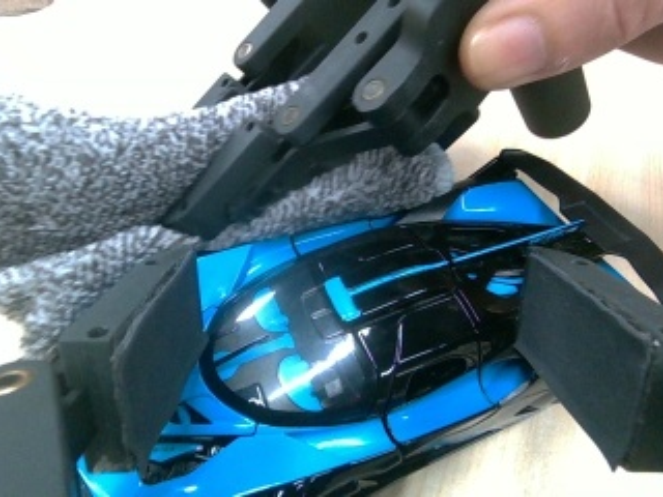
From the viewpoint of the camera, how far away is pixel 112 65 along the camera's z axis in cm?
21.9

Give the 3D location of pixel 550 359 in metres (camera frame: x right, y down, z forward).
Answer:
(0.039, 0.020, 0.081)

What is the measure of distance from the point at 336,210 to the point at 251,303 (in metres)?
0.035

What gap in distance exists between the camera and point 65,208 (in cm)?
10.2

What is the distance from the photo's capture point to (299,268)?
0.112 m

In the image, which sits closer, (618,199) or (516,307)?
(516,307)

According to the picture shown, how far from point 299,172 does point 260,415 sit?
0.059m

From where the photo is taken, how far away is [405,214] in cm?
13.1

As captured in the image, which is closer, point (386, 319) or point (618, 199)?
point (386, 319)

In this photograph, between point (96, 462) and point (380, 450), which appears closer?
point (96, 462)

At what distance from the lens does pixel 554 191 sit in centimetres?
13.7

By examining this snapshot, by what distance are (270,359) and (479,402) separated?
0.151ft

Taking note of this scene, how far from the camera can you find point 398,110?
0.093 meters

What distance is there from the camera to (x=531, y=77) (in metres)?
0.091

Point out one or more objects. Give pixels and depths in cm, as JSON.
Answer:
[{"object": "blue toy car", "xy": [344, 363], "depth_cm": 9.5}]

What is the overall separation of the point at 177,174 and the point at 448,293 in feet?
0.235

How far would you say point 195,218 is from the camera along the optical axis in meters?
0.114

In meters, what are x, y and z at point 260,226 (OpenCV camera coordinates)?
(-0.019, -0.006, 0.120)
